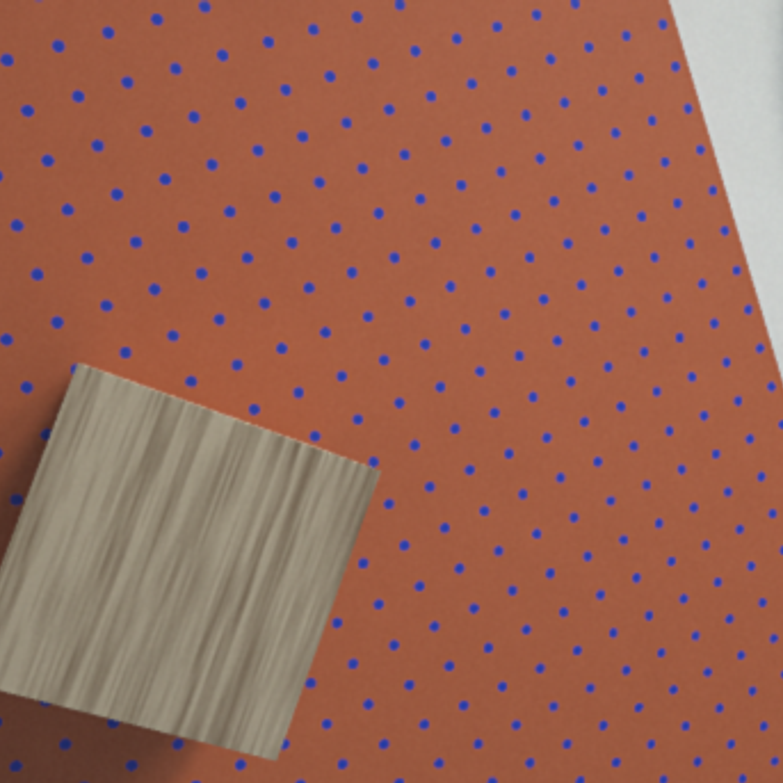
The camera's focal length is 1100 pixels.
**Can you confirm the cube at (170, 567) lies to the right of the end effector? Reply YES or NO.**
NO

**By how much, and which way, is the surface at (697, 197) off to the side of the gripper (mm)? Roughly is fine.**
72 right

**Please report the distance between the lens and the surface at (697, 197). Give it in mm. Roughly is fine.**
282

